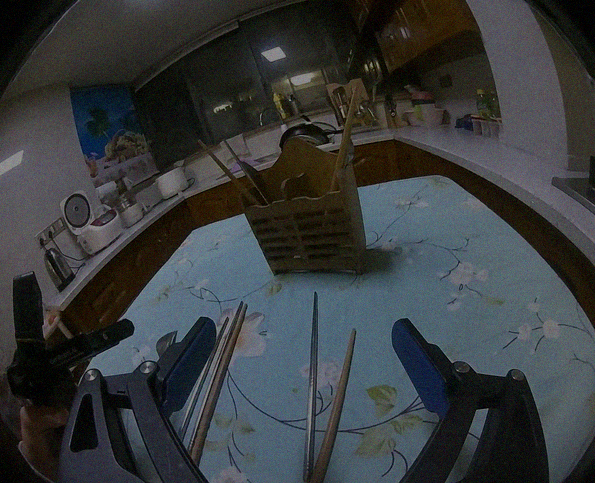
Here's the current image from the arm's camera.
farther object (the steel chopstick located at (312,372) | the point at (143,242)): The point at (143,242)
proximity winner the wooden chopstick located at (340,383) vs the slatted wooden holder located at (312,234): The wooden chopstick
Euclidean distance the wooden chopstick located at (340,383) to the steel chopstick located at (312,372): 3.1 centimeters
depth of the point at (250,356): 23.6 centimeters
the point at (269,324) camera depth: 27.3 centimeters
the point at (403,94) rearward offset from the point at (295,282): 106.5 centimeters
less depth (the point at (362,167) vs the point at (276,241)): The point at (276,241)
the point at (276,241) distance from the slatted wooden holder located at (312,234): 5.7 centimeters
